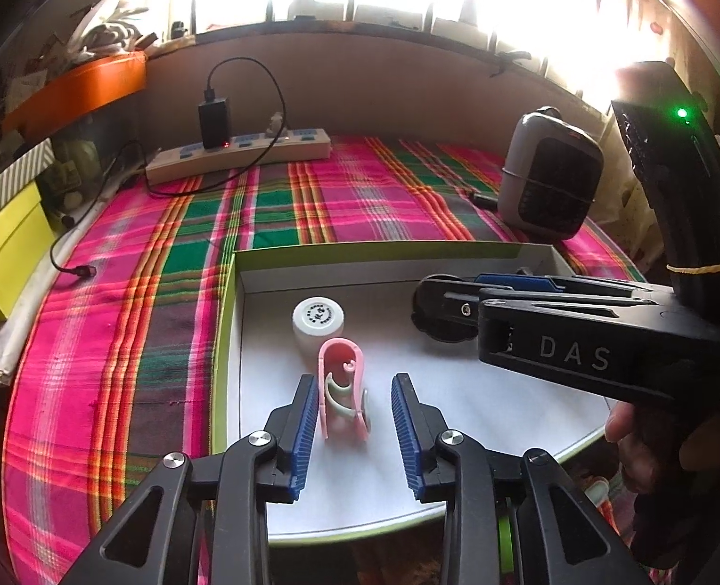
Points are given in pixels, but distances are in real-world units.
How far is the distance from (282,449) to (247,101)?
1.714 feet

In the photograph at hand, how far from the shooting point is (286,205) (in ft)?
0.861

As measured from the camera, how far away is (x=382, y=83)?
416 millimetres

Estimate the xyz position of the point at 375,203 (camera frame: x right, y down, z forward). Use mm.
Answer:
(15, -88, 279)

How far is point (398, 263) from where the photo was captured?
0.617 feet

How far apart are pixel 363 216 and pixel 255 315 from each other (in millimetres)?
139

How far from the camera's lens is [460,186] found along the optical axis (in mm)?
343

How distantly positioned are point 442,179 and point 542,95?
0.420 meters

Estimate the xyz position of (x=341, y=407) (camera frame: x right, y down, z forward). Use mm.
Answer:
(-8, 52, 124)

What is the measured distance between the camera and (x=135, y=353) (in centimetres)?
14.0

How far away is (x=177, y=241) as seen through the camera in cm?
21.5

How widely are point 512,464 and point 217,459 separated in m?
0.089

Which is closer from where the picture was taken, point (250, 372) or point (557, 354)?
point (557, 354)

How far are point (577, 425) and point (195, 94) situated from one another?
25.29 inches

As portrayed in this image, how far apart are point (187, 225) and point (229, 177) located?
0.093 m

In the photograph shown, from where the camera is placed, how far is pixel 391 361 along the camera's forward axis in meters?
0.157

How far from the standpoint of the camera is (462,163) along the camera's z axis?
0.424 m

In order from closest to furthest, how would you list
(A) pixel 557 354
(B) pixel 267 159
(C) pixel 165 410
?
(A) pixel 557 354, (C) pixel 165 410, (B) pixel 267 159

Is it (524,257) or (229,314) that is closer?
(229,314)

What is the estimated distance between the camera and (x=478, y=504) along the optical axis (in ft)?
0.162

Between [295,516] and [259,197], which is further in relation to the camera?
[259,197]

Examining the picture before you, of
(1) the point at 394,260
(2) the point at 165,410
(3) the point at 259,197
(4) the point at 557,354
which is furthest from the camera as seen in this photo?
(3) the point at 259,197

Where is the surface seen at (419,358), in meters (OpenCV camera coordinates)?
(0.034, 0.037, 0.160)
